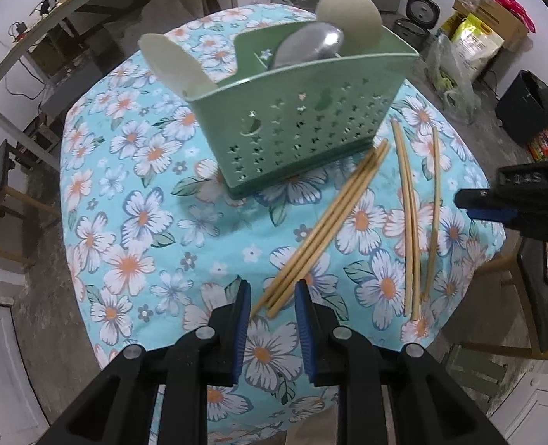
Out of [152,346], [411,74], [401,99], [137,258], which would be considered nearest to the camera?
[152,346]

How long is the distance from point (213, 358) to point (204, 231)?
0.577ft

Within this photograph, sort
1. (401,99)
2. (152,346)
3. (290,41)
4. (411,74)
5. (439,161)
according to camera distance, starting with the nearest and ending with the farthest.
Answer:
(290,41) < (152,346) < (439,161) < (401,99) < (411,74)

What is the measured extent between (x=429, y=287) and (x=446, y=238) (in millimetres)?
62

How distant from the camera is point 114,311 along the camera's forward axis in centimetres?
20.4

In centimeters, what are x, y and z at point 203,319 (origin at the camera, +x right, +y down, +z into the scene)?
(-6.6, 9.2, 20.5)

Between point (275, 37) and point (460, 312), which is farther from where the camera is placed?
point (460, 312)

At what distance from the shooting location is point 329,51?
0.413 ft

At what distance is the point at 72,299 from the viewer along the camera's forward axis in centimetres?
67.9

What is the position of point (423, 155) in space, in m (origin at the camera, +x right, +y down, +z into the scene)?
(0.191, -0.088, 0.253)

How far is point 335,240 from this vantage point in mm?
225

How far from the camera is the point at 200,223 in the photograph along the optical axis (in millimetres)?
234

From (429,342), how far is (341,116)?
10.32 inches

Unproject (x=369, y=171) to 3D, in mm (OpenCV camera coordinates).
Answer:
(105, -57, 245)

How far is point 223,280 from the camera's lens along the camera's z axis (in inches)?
8.51

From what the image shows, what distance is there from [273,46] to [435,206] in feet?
0.779

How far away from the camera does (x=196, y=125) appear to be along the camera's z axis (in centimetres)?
27.4

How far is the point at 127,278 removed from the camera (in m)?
0.217

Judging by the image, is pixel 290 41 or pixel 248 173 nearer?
pixel 290 41

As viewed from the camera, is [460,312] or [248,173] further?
[460,312]

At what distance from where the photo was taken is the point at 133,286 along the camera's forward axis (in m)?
0.214

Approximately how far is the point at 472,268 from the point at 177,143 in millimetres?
407

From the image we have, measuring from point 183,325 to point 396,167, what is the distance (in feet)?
0.948
